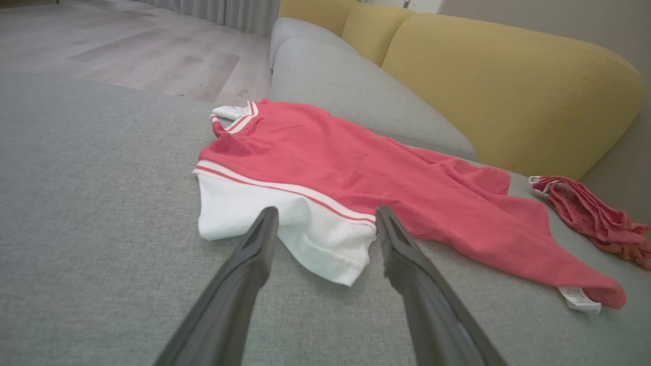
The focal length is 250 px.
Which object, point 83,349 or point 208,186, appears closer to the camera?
point 83,349

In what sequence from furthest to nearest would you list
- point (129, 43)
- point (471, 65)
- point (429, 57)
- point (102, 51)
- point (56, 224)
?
point (129, 43)
point (102, 51)
point (429, 57)
point (471, 65)
point (56, 224)

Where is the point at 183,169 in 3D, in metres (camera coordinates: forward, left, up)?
(0.204, 0.118, 0.021)

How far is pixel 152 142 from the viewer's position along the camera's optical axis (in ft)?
0.727

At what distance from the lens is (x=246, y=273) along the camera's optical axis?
0.242ft

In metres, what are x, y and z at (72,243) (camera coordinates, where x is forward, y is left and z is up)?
(0.134, 0.144, -0.028)

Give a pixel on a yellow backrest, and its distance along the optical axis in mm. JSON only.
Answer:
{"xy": [509, 91], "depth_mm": 687}

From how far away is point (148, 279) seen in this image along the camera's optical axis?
133 mm

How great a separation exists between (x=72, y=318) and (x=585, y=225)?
1.798 ft

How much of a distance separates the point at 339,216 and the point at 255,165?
0.094m

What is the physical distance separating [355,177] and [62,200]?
220 millimetres

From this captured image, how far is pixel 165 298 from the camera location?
129 mm

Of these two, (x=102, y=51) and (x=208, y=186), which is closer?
(x=208, y=186)

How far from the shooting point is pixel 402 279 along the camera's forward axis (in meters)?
0.082

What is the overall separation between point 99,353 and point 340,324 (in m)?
0.118

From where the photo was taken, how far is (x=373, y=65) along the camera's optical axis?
1.240 metres

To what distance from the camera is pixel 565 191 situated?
0.377 m

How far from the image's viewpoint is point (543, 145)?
62.6 centimetres
